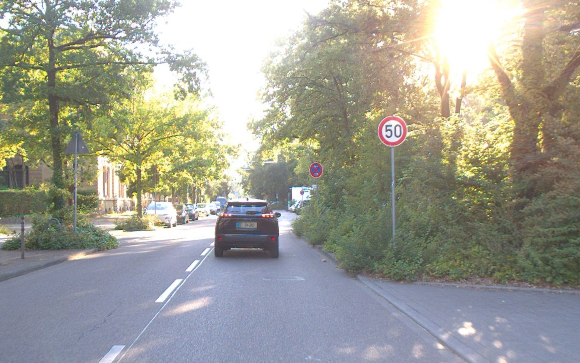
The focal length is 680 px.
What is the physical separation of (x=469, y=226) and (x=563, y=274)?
126 inches

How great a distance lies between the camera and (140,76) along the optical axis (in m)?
23.3

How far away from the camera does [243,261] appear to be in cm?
1717

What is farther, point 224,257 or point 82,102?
point 82,102

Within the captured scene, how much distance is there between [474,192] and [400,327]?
7856 mm

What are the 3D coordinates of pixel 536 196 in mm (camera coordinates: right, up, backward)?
(4368, -264, -12253)

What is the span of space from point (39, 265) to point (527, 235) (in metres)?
10.6

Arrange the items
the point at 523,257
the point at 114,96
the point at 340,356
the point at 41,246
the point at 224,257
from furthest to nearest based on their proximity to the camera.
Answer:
the point at 114,96 > the point at 41,246 > the point at 224,257 > the point at 523,257 > the point at 340,356

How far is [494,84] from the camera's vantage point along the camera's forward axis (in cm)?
1500

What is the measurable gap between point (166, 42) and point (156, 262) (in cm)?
795

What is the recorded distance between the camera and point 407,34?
1400cm

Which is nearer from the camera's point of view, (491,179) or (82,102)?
(491,179)

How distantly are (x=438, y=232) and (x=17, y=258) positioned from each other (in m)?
10.6

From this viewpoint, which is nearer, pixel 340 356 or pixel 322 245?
pixel 340 356

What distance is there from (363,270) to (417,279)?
1497mm

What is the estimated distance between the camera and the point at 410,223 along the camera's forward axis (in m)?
15.3

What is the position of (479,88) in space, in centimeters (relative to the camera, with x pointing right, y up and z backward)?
(429, 199, -1563)

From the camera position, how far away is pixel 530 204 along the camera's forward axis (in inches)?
537

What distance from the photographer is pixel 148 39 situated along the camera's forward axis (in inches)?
840

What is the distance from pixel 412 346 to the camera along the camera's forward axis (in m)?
7.21

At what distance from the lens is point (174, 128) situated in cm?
4141

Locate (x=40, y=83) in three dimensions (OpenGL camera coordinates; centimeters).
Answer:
(-823, 308, -2234)

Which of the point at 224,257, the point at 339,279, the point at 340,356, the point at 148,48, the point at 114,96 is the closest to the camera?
the point at 340,356
